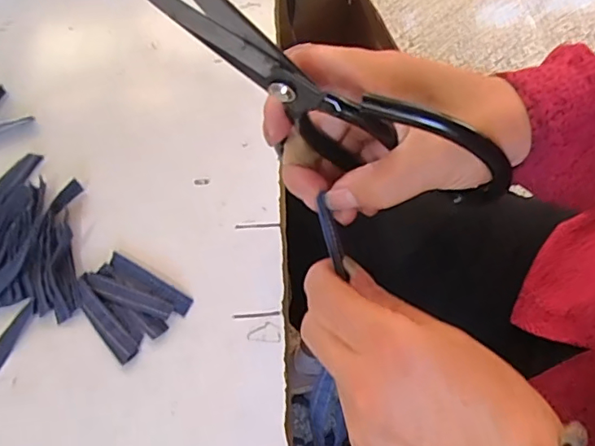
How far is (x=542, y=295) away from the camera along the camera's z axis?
1.554 ft

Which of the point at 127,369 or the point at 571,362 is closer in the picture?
the point at 127,369

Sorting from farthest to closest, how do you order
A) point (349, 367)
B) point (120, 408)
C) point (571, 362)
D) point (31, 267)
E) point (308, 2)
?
1. point (308, 2)
2. point (571, 362)
3. point (31, 267)
4. point (120, 408)
5. point (349, 367)

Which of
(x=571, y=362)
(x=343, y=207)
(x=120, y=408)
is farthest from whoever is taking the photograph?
(x=571, y=362)

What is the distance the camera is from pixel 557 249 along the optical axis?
1.580 feet

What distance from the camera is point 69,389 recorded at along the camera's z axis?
29.2 cm

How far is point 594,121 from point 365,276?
13.1 cm

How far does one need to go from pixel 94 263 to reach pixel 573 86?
10.85 inches

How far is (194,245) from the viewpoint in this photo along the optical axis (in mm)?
325

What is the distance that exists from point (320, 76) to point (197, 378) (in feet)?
0.569

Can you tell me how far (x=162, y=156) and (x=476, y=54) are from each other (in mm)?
1210

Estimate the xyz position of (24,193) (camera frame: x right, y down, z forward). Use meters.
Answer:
(-0.172, -0.019, 0.342)

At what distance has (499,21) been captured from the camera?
4.553ft

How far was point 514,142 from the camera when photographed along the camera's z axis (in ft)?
0.779

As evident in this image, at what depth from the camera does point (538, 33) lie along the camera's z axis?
1374mm

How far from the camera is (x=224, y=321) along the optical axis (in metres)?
0.304

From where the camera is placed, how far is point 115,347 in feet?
0.977

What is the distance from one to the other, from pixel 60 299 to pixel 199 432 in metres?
0.111

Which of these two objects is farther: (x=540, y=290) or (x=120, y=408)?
(x=540, y=290)

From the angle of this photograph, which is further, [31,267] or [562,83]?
[31,267]

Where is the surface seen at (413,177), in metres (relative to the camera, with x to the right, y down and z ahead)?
(0.052, -0.021, 0.235)

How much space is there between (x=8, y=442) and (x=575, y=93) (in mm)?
333

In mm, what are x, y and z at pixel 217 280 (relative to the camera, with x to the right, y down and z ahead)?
(-47, 34, 315)
